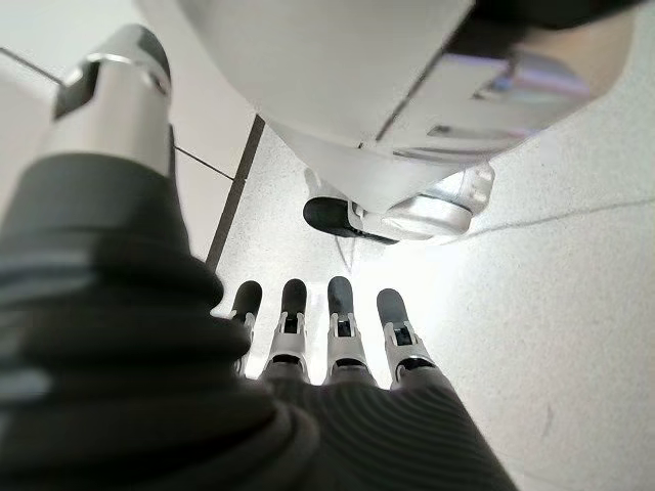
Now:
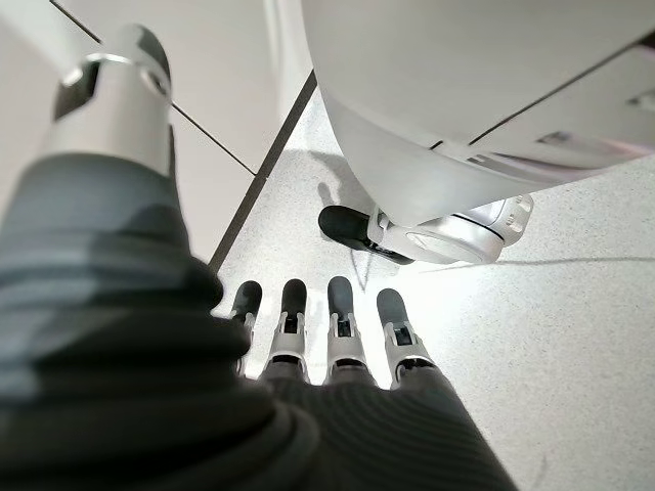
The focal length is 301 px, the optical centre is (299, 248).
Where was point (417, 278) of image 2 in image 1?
[406, 256]
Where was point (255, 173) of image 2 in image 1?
[232, 177]
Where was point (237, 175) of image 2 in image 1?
[215, 182]
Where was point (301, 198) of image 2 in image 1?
[283, 195]
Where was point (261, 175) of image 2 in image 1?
[239, 178]
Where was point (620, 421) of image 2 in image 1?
[617, 362]
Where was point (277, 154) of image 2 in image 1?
[251, 156]
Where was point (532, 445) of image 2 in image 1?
[537, 396]
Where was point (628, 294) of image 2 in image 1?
[609, 240]
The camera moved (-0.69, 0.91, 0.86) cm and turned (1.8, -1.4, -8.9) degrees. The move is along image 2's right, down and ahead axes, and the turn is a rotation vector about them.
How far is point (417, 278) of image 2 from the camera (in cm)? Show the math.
In image 1: (406, 256)
Lens distortion: small
With the camera's turn undone = (406, 256) rotated by (-1.8, 1.4, 8.9) degrees = (411, 283)
Parallax in x = 411 − 417 = -6 px, too small to triangulate
Depth ≈ 55.4 cm
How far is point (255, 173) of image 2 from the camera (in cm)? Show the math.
In image 1: (232, 177)
Lens distortion: small
With the camera's turn undone = (232, 177) rotated by (-1.8, 1.4, 8.9) degrees = (251, 178)
Parallax in y = 178 − 173 = 5 px, too small to triangulate
Depth ≈ 53.0 cm
